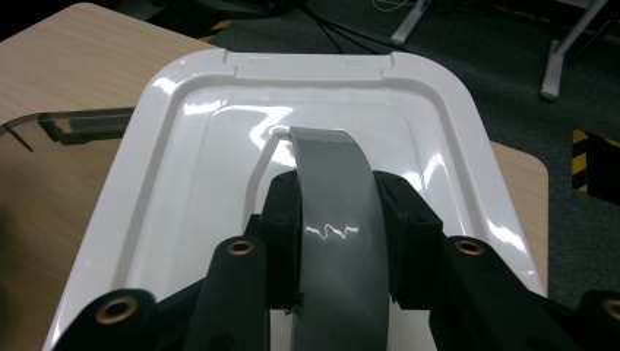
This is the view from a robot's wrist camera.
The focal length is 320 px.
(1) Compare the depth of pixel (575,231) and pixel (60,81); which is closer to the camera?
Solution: Pixel (60,81)
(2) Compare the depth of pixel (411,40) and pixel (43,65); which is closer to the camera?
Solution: Pixel (43,65)
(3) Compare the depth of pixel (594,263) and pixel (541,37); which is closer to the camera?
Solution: Pixel (594,263)
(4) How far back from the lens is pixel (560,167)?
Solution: 123.1 cm
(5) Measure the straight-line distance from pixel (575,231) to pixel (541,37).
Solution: 124.4 cm
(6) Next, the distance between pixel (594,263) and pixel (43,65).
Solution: 148.5 cm
